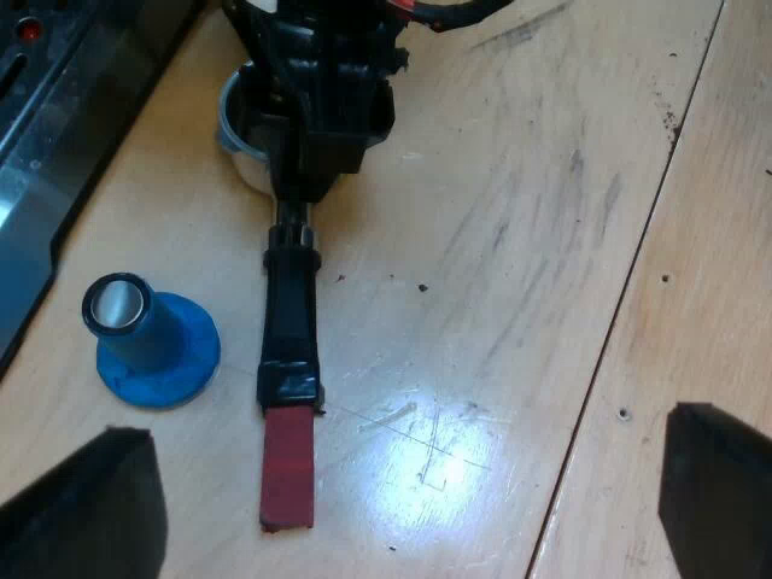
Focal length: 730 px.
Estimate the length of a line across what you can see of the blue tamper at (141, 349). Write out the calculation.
True size ≈ 4.8 cm
Endpoints: (120, 396), (167, 293)
Apparent size = √((167 - 120)² + (396 - 293)²) = 113 px
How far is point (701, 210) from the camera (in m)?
0.363
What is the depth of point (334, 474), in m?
0.312
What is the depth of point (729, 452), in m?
0.098
